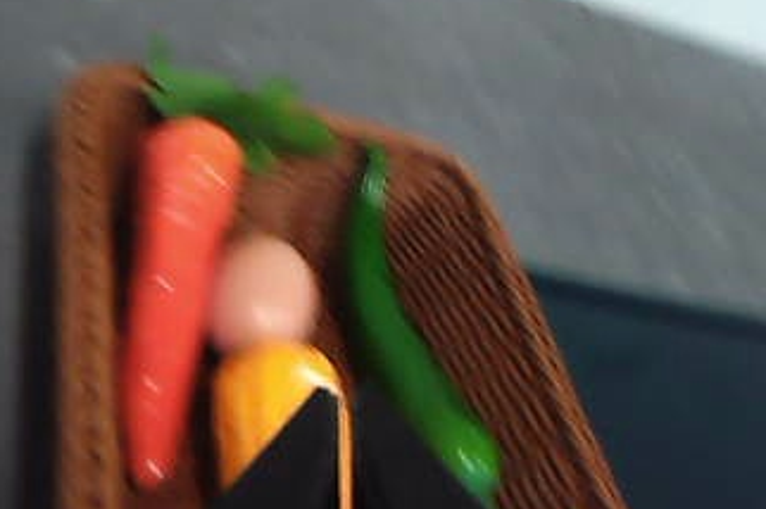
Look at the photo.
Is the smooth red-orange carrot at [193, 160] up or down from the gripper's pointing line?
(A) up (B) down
(B)

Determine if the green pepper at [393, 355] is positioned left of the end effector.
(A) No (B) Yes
(A)

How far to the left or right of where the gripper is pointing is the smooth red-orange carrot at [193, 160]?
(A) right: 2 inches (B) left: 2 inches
(B)

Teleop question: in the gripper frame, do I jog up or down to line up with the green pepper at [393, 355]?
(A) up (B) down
(B)

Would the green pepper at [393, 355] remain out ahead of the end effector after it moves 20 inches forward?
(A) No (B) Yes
(A)

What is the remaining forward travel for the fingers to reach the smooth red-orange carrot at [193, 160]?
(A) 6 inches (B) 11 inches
(B)

